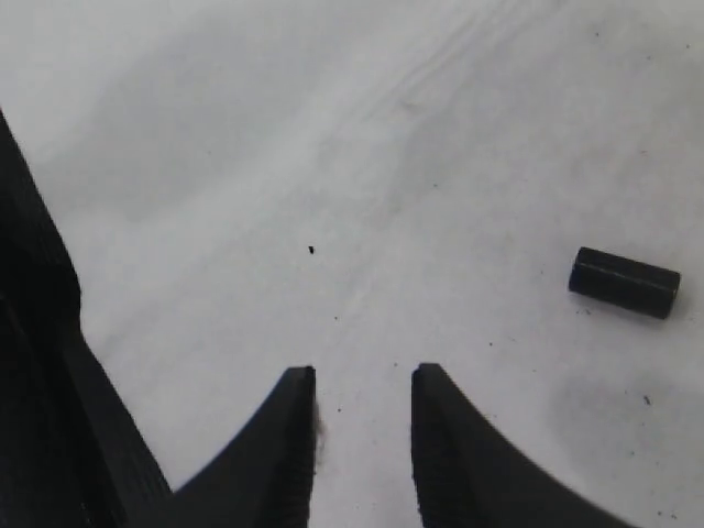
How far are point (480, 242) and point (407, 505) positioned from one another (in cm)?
10.6

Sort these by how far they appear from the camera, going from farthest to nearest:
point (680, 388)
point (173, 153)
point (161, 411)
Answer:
point (173, 153)
point (161, 411)
point (680, 388)

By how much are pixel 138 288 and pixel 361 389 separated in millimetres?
133

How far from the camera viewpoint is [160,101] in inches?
12.14

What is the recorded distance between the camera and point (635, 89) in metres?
0.218

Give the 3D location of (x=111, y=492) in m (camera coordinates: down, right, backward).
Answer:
(0.116, -0.117, -0.249)

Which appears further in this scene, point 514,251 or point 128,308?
point 128,308

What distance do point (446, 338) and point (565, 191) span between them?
7.6cm

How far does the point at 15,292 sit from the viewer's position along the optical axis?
0.305 meters

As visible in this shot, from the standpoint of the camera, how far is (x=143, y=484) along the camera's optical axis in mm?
246

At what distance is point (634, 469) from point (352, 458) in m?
0.102

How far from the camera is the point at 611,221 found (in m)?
0.208

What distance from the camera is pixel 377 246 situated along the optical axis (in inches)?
9.39

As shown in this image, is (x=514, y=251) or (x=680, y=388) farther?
(x=514, y=251)

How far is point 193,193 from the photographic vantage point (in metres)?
0.283

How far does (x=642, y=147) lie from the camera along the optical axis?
211 mm

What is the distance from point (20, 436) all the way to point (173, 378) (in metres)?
0.088

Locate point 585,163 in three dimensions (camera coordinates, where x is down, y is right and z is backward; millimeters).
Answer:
(-30, 88, -217)

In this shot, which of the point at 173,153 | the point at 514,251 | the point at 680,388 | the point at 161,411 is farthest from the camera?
the point at 173,153

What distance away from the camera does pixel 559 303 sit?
207 mm

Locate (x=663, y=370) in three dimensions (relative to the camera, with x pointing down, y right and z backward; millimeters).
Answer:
(46, 103, -189)

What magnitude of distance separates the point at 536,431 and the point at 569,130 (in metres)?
0.119

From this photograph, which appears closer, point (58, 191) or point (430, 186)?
point (430, 186)
